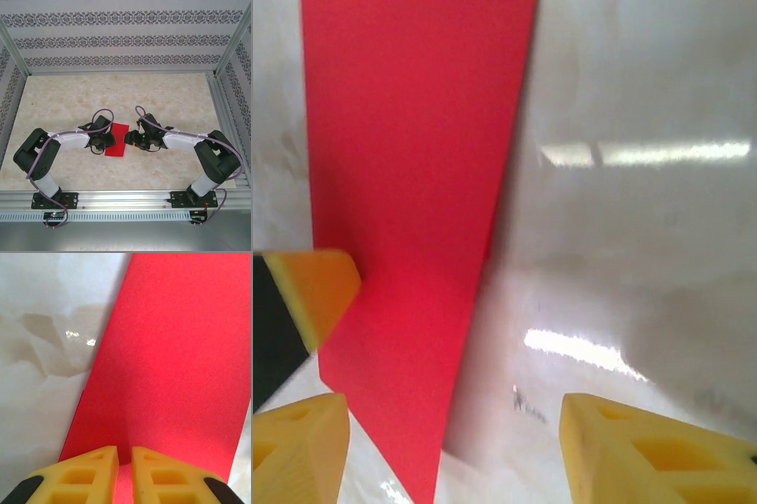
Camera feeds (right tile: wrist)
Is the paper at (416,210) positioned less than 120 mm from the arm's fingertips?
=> Yep.
